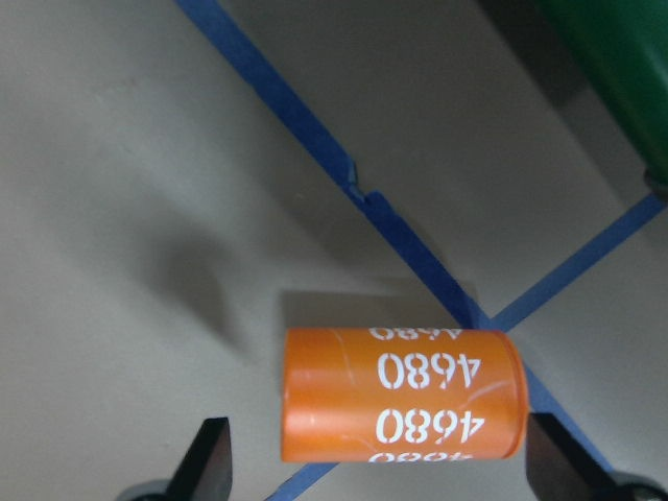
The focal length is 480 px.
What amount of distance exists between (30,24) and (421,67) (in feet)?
0.416

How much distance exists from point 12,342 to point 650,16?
0.223m

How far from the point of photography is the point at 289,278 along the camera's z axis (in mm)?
186

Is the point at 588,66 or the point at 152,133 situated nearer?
the point at 588,66

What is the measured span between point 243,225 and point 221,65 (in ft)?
0.181

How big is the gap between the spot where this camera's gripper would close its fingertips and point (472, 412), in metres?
0.032

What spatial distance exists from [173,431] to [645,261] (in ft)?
0.678

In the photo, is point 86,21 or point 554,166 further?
point 554,166

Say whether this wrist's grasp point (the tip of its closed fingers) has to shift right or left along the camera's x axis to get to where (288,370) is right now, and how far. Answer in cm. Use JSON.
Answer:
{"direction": "left", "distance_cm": 2.8}

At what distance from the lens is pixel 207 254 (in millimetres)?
180

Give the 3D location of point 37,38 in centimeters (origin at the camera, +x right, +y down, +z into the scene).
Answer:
(-9.5, -6.8, 15.3)

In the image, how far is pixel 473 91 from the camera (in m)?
0.170

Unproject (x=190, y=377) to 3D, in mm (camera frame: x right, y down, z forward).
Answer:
(-59, 50, 195)

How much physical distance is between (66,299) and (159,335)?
36 mm

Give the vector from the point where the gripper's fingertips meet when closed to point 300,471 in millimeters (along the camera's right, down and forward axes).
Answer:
(-29, 39, 53)

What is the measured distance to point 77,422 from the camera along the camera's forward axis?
0.196 metres

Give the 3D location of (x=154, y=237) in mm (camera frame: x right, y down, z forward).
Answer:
(-66, -5, 176)

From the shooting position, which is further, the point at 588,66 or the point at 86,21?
the point at 86,21

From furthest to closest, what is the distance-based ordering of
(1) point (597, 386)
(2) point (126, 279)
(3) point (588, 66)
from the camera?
(1) point (597, 386) > (2) point (126, 279) > (3) point (588, 66)

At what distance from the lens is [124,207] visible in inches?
6.76

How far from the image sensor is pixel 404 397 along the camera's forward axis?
0.155 metres

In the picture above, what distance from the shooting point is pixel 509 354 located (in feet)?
0.545

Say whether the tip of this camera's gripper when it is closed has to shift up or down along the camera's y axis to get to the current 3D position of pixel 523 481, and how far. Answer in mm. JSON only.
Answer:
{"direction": "down", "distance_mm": 50}

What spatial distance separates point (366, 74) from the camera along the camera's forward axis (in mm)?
165

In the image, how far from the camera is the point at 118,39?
0.510 feet

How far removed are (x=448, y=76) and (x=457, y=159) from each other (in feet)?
0.095

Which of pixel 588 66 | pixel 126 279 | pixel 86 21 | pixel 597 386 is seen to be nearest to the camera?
pixel 588 66
